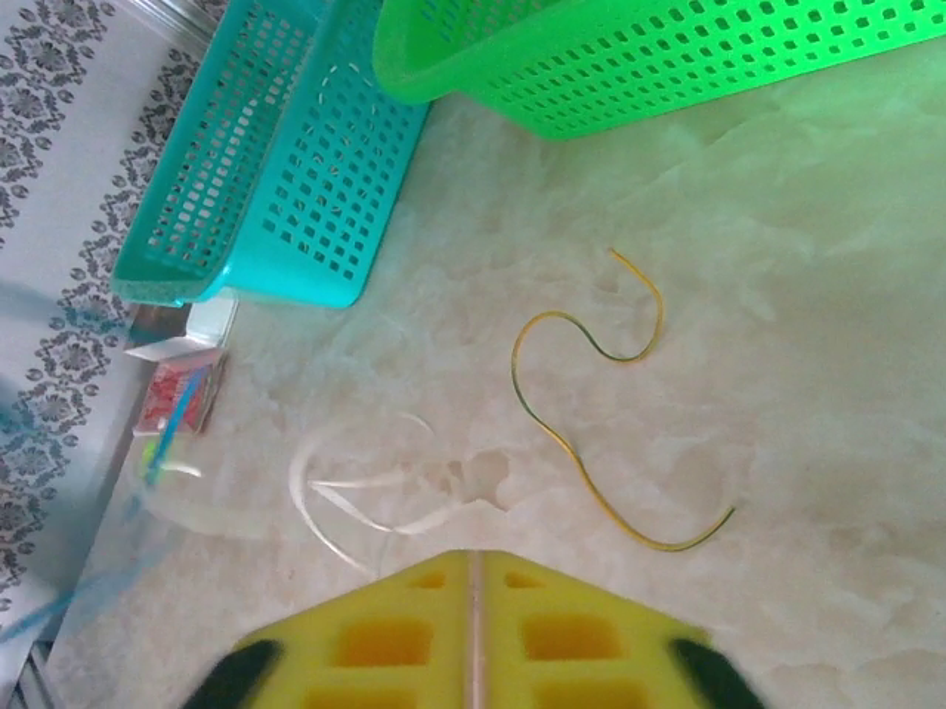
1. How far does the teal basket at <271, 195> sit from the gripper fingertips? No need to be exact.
29 cm.
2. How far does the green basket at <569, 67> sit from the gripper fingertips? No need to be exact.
22 cm.
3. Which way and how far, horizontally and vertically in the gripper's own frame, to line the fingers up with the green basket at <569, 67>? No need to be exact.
Right: 4 cm, up: 8 cm.
